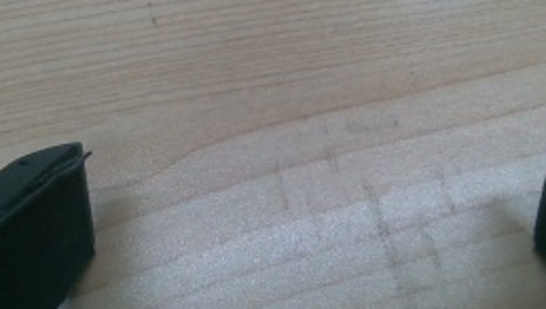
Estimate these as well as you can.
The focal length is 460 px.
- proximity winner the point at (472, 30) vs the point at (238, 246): the point at (238, 246)
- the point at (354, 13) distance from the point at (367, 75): 20 millimeters
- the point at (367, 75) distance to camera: 118 millimeters
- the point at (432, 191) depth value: 106 millimeters
